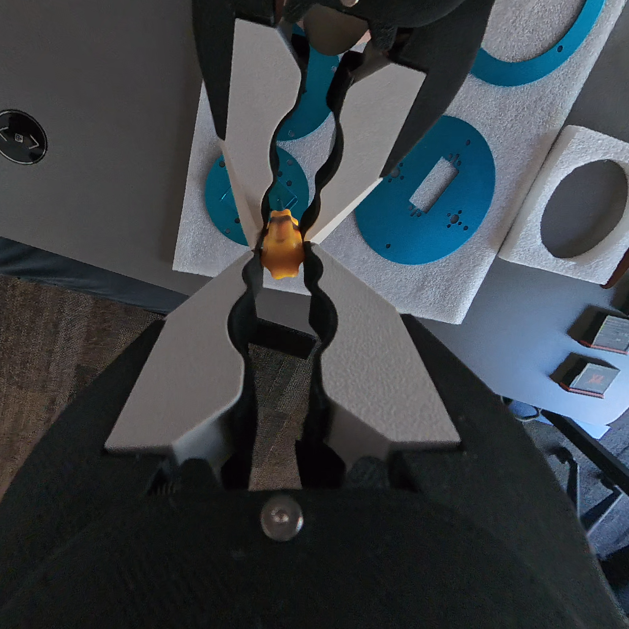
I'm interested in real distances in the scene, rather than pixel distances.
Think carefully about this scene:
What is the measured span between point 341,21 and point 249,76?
44 millimetres

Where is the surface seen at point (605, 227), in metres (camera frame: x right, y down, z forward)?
(0.271, -0.086, 0.336)

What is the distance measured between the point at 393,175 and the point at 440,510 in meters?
0.259

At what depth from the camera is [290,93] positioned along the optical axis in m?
0.115

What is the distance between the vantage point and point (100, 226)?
245mm

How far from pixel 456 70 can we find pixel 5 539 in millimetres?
162

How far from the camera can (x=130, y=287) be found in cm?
43.6

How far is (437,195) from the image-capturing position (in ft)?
0.935

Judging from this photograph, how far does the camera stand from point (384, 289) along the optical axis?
0.320 metres

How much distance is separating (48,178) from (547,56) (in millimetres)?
375

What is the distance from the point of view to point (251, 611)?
45 mm

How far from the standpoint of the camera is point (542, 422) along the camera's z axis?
1.584 meters

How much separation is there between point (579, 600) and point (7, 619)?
73mm

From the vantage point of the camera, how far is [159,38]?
0.196 metres

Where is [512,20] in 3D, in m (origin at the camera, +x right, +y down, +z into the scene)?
(0.139, -0.209, 0.231)

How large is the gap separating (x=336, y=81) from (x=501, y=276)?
27.8cm

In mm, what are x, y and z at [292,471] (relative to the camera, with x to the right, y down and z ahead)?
(-98, 629, 1473)

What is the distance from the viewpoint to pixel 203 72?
109 mm
